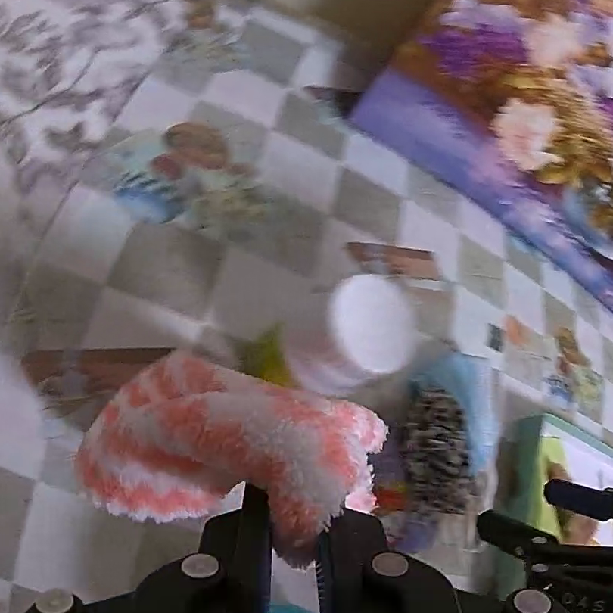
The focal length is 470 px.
<question>Is it true that the flower painting is anywhere but the left half of the image?</question>
<answer>yes</answer>
<question>In an upside-down mirrored copy of this picture, flipped only top to bottom, which half holds the part of the orange-and-white fluffy cloth at pixel <188, 430>: left or right?</question>
<answer>left</answer>
<question>In a horizontally flipped, selfie-style version of this photo, is the flower painting on the right or left?</question>
<answer>left</answer>
